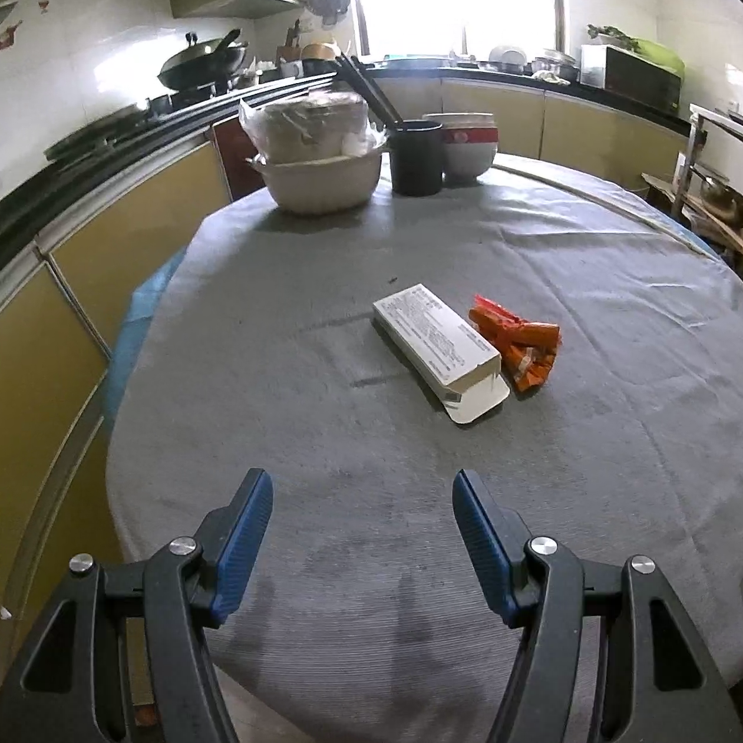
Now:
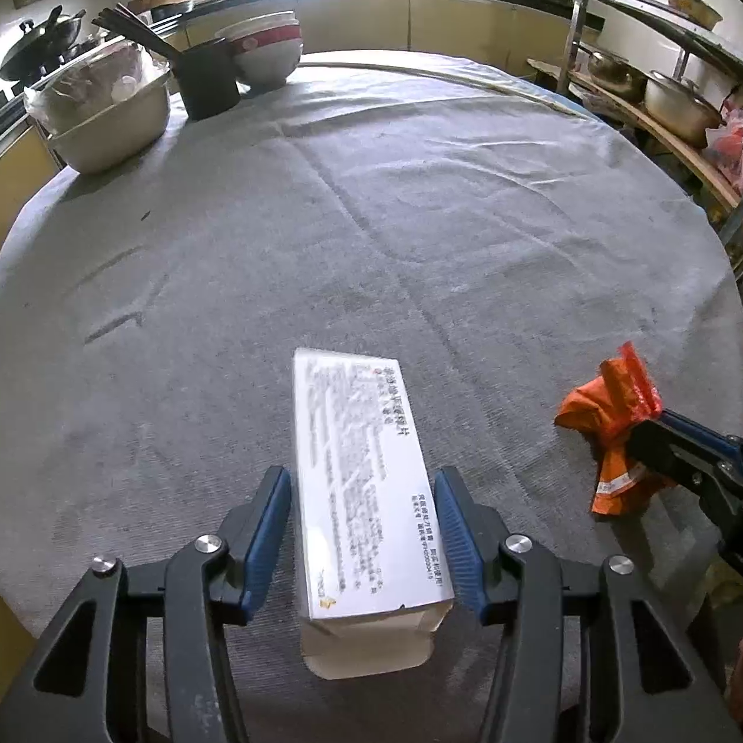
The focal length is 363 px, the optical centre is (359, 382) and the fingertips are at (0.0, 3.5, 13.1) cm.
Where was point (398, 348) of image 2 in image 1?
[629, 446]
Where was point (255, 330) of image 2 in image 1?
[529, 417]
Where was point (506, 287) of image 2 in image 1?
[681, 410]
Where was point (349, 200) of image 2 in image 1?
[580, 321]
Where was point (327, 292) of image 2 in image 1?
[583, 397]
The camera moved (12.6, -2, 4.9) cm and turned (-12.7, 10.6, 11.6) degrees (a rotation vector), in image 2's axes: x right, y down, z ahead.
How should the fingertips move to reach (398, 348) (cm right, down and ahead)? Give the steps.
Match in image 1: (629, 446)
Lens distortion: too large to triangulate
Depth by eye ~ 17.6 cm
Right of the camera = (x - centre x) * depth / focal length = (398 - 359) * 17.6 / 363 = 1.9 cm
Down from the camera = (y - centre y) * depth / focal length = (348 - 382) * 17.6 / 363 = -1.6 cm
Offset = (right, down, depth) - fingertips = (1.9, -1.6, 17.6) - (0.0, 3.5, 13.1) = (1.9, -5.1, 4.5) cm
Between the fingers? no
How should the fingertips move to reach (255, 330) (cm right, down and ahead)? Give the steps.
Match in image 1: (529, 417)
Lens distortion: too large to triangulate
Depth by eye ~ 18.4 cm
Right of the camera ~ -5.5 cm
Down from the camera ~ -2.7 cm
Offset = (right, down, depth) - fingertips = (-5.5, -2.7, 18.4) - (0.0, 3.5, 13.1) = (-5.5, -6.2, 5.3) cm
Between the fingers? no
